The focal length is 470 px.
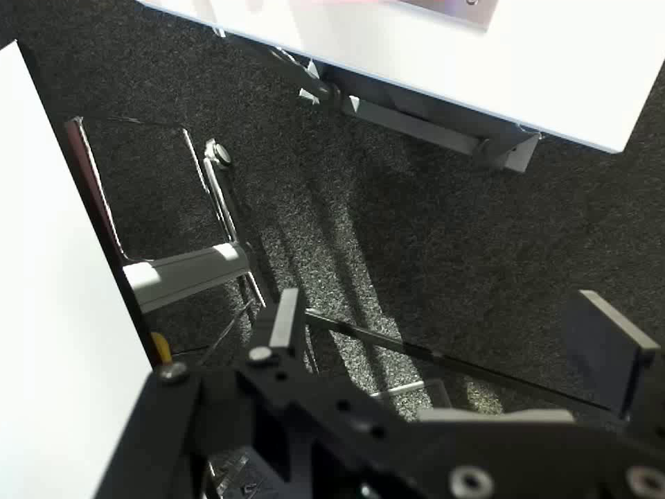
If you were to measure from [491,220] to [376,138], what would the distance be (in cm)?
37.5

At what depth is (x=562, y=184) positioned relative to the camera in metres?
1.18

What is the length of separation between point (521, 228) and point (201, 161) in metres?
0.93

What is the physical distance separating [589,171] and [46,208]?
1.16 meters

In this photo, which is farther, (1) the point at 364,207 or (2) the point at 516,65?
(1) the point at 364,207

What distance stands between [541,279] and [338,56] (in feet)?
2.96

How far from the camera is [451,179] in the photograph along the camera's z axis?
1.25 metres

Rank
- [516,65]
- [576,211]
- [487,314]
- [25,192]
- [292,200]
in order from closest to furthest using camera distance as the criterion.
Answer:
[516,65] → [25,192] → [576,211] → [487,314] → [292,200]

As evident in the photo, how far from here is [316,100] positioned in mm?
1284

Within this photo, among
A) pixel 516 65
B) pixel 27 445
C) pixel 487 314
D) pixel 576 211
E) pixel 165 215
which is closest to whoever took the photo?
pixel 516 65

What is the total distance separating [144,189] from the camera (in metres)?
1.48

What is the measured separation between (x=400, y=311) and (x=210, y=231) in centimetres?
61.4

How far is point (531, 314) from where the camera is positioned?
48.73 inches

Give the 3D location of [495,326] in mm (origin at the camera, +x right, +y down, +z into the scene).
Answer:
(437, 205, 1264)

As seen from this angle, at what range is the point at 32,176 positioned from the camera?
0.68 metres

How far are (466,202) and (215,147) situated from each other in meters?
0.71

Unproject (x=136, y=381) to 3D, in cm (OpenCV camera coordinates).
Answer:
(-27.9, 18.9, 68.1)

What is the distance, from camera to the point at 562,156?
46.20 inches

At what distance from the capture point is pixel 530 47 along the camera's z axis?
1.676 feet

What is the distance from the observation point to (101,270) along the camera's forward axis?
0.67m

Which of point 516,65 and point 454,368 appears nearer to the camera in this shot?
point 516,65

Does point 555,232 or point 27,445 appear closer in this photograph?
point 27,445

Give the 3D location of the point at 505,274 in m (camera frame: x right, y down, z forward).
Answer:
(0.455, 0.065, 1.242)
